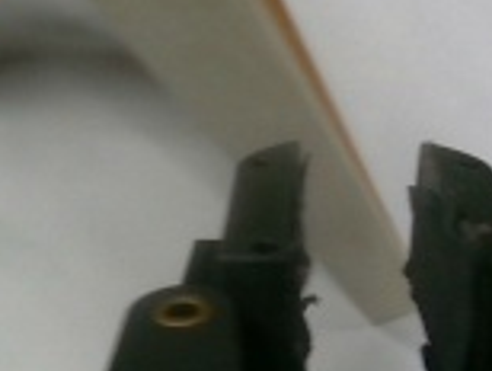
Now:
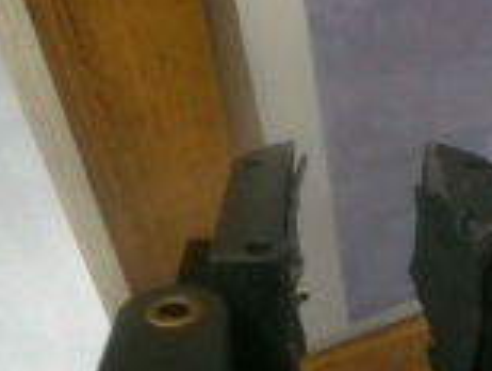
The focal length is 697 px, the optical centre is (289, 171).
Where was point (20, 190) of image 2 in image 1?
out of view
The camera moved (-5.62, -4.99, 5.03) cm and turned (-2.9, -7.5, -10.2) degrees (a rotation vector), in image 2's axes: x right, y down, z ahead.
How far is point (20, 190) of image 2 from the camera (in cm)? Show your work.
Match in image 1: out of view, so can't triangulate
Estimated depth ≈ 21.6 cm
